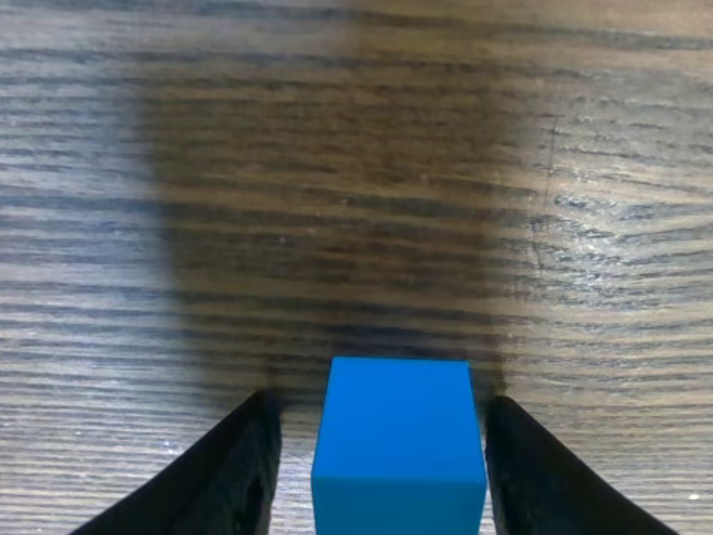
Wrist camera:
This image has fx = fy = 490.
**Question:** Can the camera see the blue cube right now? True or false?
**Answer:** true

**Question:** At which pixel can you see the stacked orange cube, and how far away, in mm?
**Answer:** no stacked orange cube in view

